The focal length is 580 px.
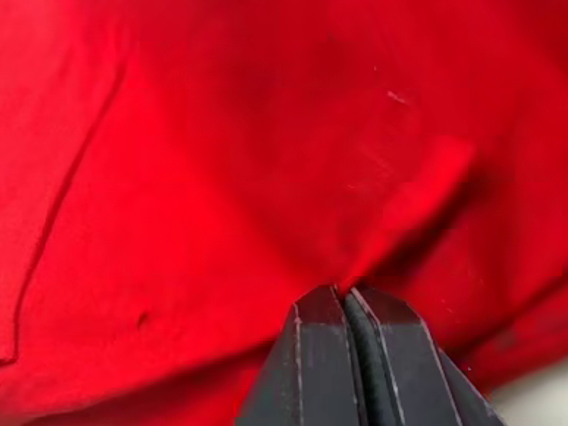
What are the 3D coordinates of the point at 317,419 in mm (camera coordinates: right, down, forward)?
(4, 22, 61)

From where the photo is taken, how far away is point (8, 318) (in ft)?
0.390

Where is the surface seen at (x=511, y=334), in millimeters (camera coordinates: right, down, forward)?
(36, 19, 90)

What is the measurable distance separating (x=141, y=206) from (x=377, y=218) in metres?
0.053

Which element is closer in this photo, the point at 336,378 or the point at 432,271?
the point at 336,378

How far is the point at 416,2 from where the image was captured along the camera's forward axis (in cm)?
12.1

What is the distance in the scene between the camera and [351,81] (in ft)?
0.390

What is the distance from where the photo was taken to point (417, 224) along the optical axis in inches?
3.85

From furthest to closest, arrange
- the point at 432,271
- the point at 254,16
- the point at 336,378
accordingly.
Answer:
the point at 254,16 > the point at 432,271 > the point at 336,378

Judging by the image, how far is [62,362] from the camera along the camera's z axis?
109 millimetres

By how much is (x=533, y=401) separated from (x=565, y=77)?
0.186 ft

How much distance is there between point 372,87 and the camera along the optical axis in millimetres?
117

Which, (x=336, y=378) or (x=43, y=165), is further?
(x=43, y=165)

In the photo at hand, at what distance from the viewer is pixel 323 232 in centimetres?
10.3

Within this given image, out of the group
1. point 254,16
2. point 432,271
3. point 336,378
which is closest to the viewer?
point 336,378

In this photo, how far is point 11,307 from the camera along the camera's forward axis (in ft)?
0.395

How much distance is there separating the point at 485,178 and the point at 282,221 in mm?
36

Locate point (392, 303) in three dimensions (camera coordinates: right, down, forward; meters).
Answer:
(0.015, 0.013, 0.080)

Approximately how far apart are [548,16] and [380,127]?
3.5cm

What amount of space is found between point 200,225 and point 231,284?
15 millimetres

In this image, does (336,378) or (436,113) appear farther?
(436,113)

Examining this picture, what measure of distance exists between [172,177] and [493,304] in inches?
2.78

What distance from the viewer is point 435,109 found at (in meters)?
0.110
